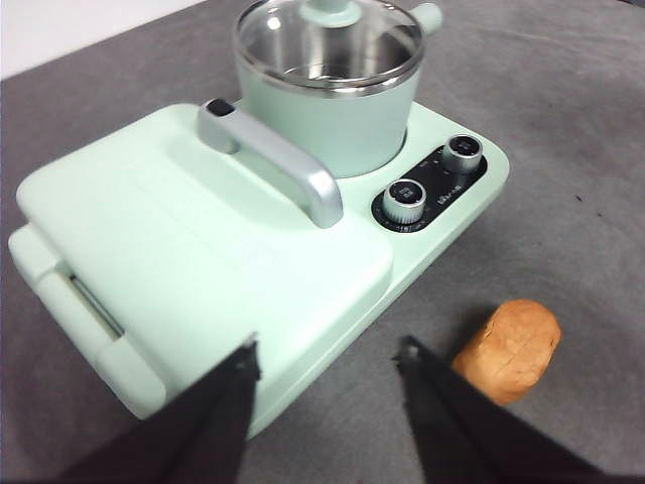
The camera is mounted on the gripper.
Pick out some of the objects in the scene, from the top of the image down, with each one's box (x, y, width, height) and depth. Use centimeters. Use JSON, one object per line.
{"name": "mint green electric cooker", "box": [9, 0, 500, 435], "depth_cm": 32.9}
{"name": "brown bread roll", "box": [453, 299, 108, 106], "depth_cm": 29.7}

